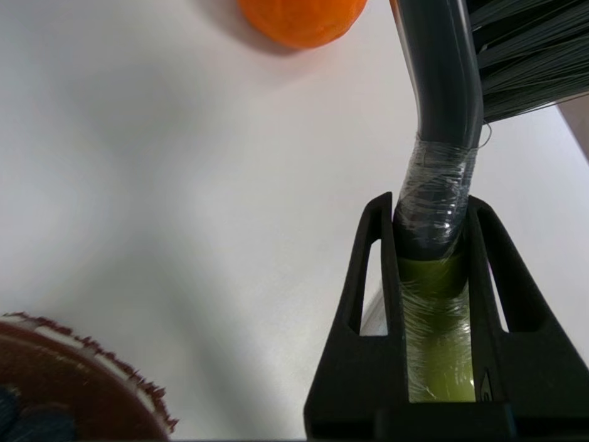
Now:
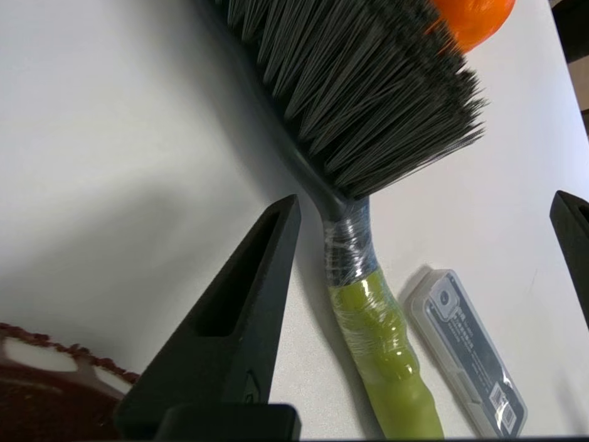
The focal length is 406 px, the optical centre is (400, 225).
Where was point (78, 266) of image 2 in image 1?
[23, 270]
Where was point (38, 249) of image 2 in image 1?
out of view
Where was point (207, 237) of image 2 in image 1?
[135, 232]
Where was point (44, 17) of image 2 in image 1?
out of view
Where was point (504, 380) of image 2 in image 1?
hidden
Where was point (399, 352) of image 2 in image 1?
hidden
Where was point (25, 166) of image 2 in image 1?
out of view
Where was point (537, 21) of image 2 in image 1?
out of view
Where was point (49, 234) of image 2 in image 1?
out of view
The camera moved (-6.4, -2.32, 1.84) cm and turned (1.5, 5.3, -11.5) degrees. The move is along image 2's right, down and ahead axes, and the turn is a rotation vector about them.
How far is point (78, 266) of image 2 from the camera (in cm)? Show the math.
Match in image 1: (23, 270)
Lens distortion: small
Without the rotation = (23, 270) rotated by (-1.5, -5.3, 11.5) degrees = (-57, 198)
Shift in x = -57 − 78 = -135 px
Pixels from centre = -57 − 400 = -457 px
Depth = (focal length × move right − pixels from centre × move ahead) ÷ shift = (406 × (-6.4) − (-457) × 1.84) ÷ (-135) = (-2598.4 − (-840.88)) ÷ (-135) = -1757.52 ÷ (-135) = 13.0 cm
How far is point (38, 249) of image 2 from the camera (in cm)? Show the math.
Match in image 1: out of view, so can't triangulate
Depth ≈ 12.3 cm
